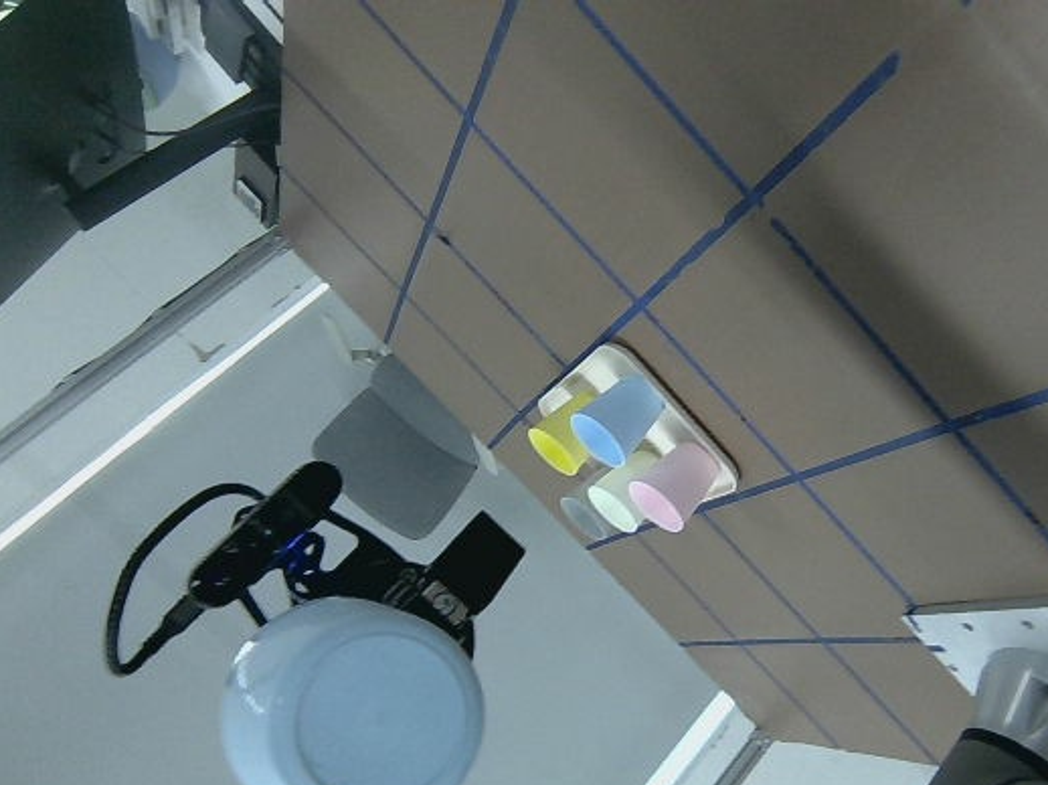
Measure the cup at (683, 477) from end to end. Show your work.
Actual size ~ 9.7 cm
Endpoints: (647, 514), (708, 453)
Size in pixels = sqrt((708 - 647)**2 + (514 - 453)**2) = 86 px
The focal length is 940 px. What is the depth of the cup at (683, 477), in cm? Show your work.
Distance = focal length * actual size / size in pixels = 940 * 9.7 / 86 = 106.0 cm
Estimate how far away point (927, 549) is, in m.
0.908
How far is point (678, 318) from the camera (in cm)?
90.9
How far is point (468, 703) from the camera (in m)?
0.370
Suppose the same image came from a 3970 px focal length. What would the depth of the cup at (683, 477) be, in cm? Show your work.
Distance = focal length * actual size / size in pixels = 3970 * 9.7 / 86 = 447.8 cm
